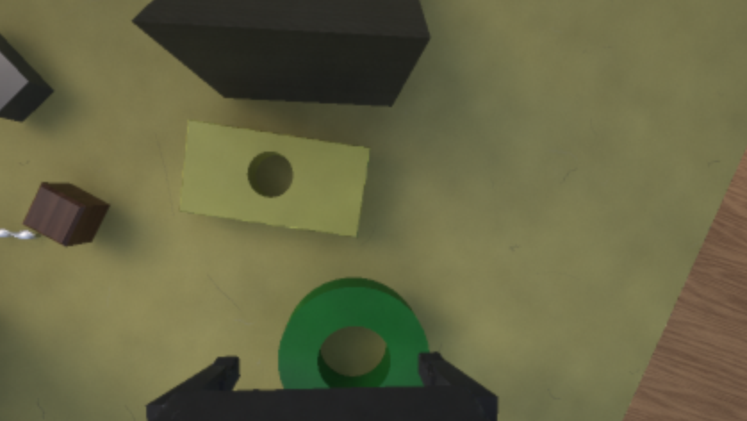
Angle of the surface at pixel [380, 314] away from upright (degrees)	90
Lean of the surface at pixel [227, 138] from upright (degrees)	90
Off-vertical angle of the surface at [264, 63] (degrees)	0
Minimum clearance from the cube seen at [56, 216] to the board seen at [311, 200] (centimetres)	3.7
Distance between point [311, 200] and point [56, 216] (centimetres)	10.4
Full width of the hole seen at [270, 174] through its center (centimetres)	1.9
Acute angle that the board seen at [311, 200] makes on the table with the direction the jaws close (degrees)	9
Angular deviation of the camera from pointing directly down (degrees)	5
